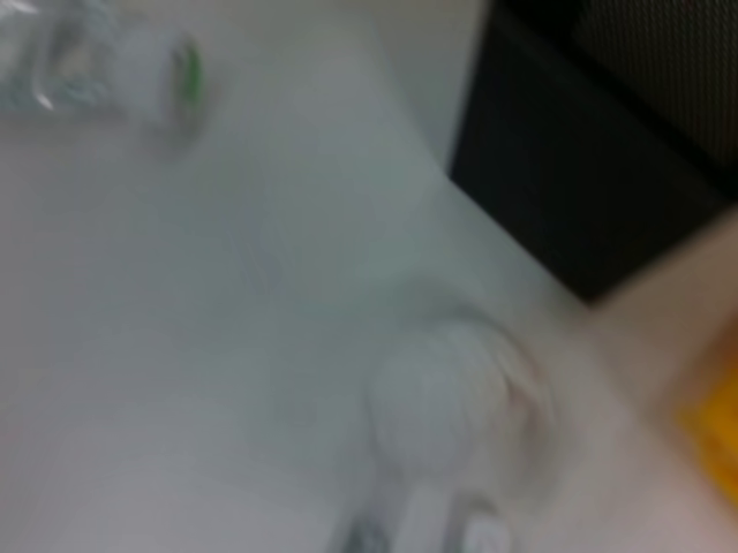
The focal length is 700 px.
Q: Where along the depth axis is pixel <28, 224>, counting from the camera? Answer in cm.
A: It's roughly 25.9 centimeters from the lens.
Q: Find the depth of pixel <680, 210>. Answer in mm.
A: Approximately 167 millimeters.
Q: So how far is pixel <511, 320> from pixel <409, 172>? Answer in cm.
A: About 6.7 centimeters.
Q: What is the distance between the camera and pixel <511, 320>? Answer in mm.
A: Roughly 249 millimeters.
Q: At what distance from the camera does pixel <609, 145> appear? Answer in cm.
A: 16.7 centimeters.
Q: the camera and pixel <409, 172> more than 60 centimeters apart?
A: No.
